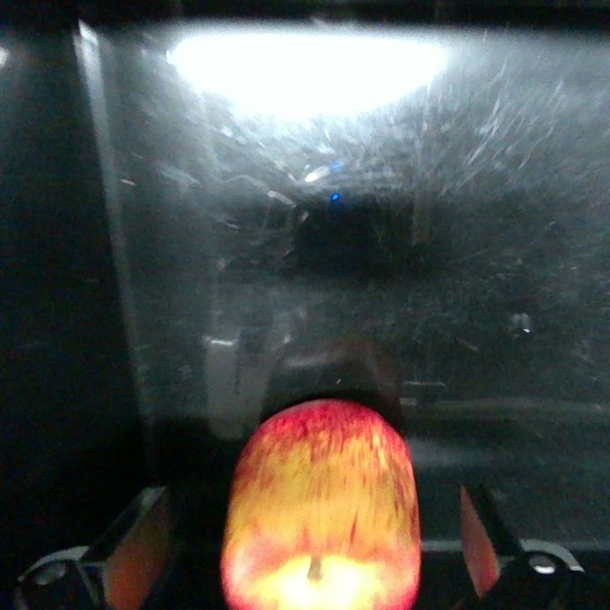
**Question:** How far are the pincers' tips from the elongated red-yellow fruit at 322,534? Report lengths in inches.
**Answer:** Roughly 0.7in

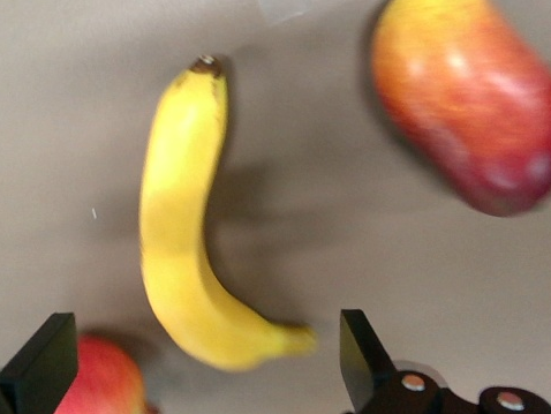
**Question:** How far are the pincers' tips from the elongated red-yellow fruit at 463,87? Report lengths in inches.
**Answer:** Roughly 5.2in

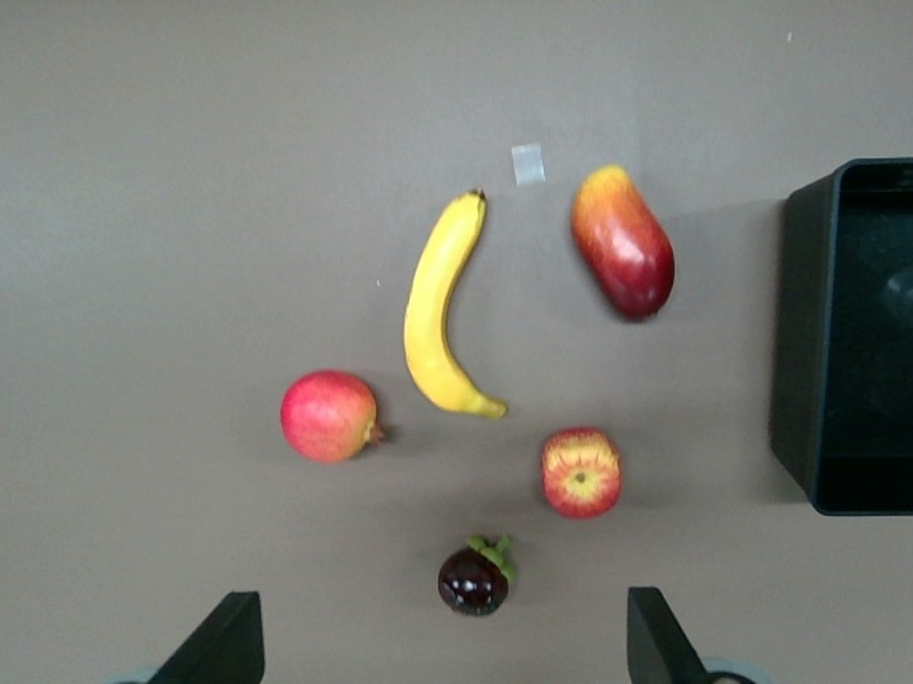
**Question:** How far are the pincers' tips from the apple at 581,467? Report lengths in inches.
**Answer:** Roughly 13.1in

